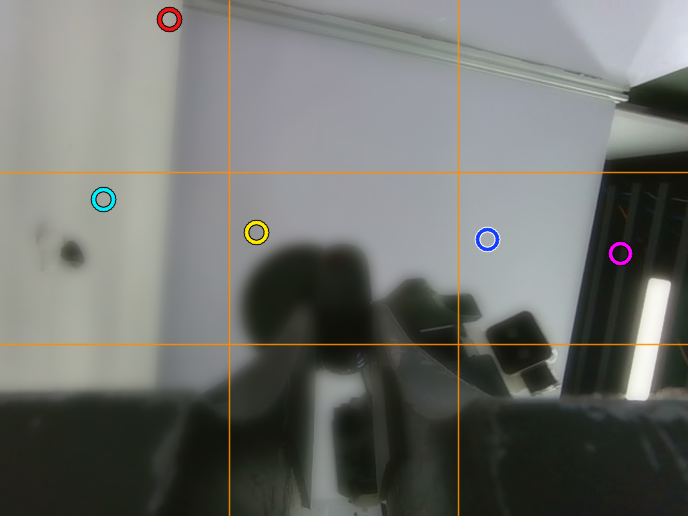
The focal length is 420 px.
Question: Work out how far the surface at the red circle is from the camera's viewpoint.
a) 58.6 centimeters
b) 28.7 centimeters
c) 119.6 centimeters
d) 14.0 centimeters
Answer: a

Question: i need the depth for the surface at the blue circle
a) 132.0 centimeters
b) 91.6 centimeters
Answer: b

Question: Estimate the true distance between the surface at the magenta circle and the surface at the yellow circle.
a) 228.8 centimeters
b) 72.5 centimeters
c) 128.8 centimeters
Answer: a

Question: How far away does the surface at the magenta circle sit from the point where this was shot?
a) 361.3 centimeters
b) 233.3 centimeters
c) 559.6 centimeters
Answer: b

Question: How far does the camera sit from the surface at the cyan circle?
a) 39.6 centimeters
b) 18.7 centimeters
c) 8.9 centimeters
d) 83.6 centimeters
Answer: a

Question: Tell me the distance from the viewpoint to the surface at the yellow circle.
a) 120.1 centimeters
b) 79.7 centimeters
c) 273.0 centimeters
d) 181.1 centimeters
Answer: b

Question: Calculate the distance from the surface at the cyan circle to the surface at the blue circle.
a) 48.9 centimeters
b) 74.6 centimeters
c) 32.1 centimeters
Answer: b

